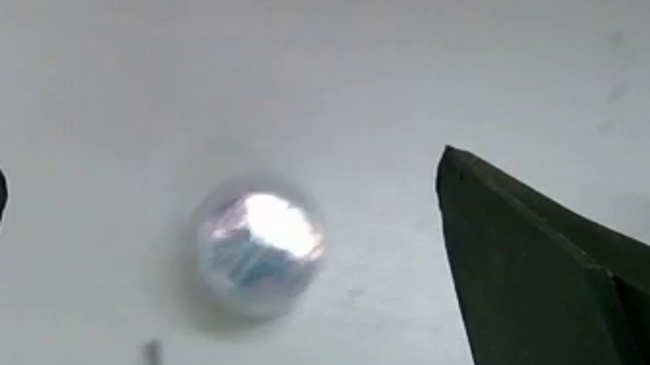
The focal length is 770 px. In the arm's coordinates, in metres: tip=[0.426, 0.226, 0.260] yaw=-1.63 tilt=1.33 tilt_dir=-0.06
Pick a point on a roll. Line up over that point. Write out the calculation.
Roll: at (256, 248)
Going straight down, the gripper lands at: (225, 331)
Offset right in the image ≈ 0.013 m
Offset up in the image ≈ 0.030 m
Image right, in the arm's axes = (cos(yaw), sin(yaw)) = (cos(-1.63), sin(-1.63)) = (-0.059, -0.998)
Image up, in the arm's axes = (-sin(yaw), cos(yaw)) = (0.998, -0.059)
Move = offset right × image right + offset up × image up = 0.013 × (-0.059, -0.998) + 0.030 × (0.998, -0.059) = (0.029, -0.015) m
Goal = tip + move = (0.426, 0.226) + (0.029, -0.015) = (0.455, 0.211) m
Length of the move = √(0.029² + (-0.015)²) = 0.033 m
Lined up to begin with (within 0.02 m)? 0.033 ≥ 0.02, so no
